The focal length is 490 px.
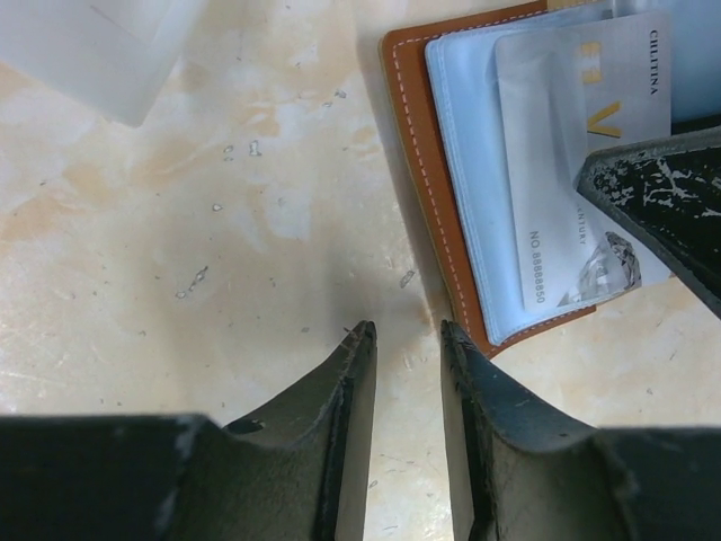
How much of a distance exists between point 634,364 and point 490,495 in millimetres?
152

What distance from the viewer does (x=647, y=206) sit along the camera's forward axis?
123 millimetres

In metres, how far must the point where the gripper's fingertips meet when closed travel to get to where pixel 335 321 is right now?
0.02

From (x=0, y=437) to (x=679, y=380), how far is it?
225mm

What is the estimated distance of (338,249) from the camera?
0.15 m

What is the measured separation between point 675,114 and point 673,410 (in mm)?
124

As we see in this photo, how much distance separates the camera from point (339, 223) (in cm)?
14.5

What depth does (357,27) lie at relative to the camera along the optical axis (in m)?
0.14

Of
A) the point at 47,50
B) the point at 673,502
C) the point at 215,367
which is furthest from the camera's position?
the point at 215,367

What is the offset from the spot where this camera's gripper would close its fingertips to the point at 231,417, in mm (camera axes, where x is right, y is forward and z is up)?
(-53, 0, -25)

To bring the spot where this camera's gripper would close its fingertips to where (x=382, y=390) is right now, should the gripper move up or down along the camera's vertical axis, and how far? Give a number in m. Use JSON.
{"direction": "down", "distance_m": 0.020}

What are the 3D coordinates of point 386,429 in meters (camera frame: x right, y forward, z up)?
(0.009, 0.162, -0.053)

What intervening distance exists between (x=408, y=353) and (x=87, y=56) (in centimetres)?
11.4

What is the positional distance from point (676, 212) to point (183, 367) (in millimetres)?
140

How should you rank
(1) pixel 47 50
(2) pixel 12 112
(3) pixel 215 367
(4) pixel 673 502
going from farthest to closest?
(3) pixel 215 367 → (2) pixel 12 112 → (1) pixel 47 50 → (4) pixel 673 502

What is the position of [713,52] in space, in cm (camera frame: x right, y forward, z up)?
(10.7, 13.7, 6.7)

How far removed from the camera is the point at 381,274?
0.15 meters

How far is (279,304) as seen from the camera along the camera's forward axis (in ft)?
0.48

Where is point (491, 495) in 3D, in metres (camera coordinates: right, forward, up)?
(0.017, 0.062, -0.029)

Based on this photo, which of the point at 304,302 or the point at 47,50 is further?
the point at 304,302

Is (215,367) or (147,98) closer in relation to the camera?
(147,98)

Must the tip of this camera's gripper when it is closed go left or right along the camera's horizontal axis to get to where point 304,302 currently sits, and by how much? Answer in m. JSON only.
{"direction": "left", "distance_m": 0.031}

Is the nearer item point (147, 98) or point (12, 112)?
point (147, 98)

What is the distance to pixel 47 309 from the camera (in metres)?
0.13

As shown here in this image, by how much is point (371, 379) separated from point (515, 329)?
58 mm

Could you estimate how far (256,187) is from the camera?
0.14 metres

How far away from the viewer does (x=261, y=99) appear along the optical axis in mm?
134
